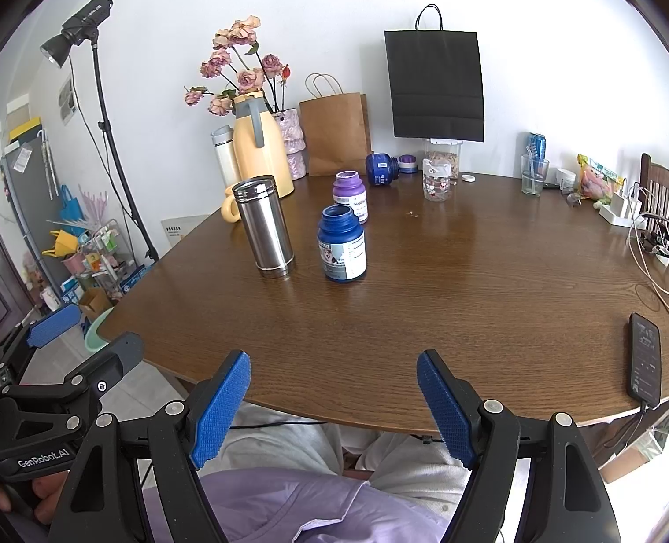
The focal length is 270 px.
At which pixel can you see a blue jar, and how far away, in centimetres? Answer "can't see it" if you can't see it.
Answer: column 341, row 245, 35 cm
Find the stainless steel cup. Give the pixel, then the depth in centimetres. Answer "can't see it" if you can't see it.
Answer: column 267, row 225, 37 cm
